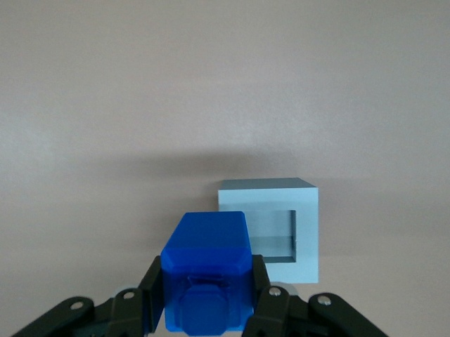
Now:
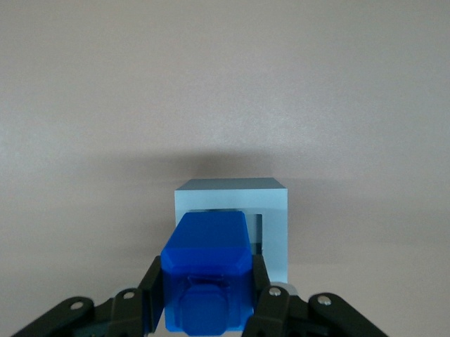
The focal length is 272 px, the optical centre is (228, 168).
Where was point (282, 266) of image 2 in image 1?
[313, 258]
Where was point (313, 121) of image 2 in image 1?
[335, 125]
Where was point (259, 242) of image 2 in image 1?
[293, 235]
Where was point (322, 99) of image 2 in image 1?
[342, 105]
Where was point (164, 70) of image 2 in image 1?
[198, 81]
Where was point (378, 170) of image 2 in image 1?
[394, 169]
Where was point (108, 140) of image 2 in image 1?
[147, 145]
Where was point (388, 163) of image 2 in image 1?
[403, 164]
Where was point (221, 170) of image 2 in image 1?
[251, 171]
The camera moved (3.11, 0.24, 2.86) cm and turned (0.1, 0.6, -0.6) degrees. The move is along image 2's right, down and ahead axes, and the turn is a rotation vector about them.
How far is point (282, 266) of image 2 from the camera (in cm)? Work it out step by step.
In image 1: (313, 258)
Lens distortion: small
Corrected for the turn = (313, 258) rotated by (-0.1, -0.6, 0.6) degrees = (309, 259)
Shift in x = 309 - 282 = 27 px
Pixels from centre = 309 - 228 = 81 px
Depth = (focal length * move right - pixels from centre * move ahead) / shift = (272 * 3.11 - 81 * 2.86) / 27 = (845.92 - 231.66) / 27 = 614.26 / 27 = 22.8 cm
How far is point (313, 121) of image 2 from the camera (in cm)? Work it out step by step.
In image 1: (335, 125)
Lens distortion: small
Corrected for the turn = (335, 125) rotated by (-0.1, -0.6, 0.6) degrees = (332, 127)
Shift in x = 332 - 313 = 19 px
Pixels from centre = 332 - 228 = 104 px
Depth = (focal length * move right - pixels from centre * move ahead) / shift = (272 * 3.11 - 104 * 2.86) / 19 = (845.92 - 297.44) / 19 = 548.48 / 19 = 28.9 cm
